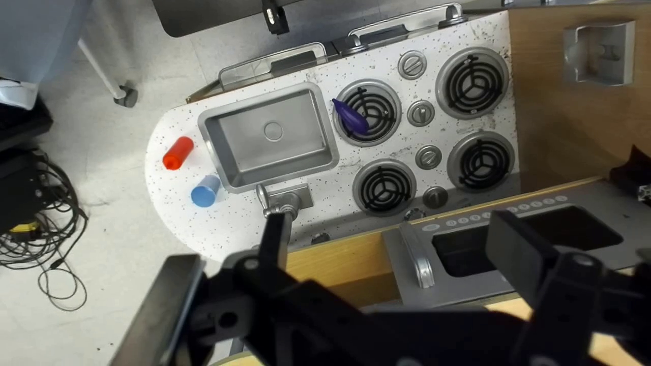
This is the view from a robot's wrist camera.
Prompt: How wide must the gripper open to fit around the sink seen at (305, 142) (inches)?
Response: About 6.9 in

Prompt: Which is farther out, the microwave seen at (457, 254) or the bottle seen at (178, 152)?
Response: The bottle

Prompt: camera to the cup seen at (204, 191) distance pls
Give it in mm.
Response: About 706 mm

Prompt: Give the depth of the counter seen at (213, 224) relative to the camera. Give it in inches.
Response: About 31.8 in

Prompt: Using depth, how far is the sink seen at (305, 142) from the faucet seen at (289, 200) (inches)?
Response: About 5.4 in

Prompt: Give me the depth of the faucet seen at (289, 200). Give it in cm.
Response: About 75.2 cm

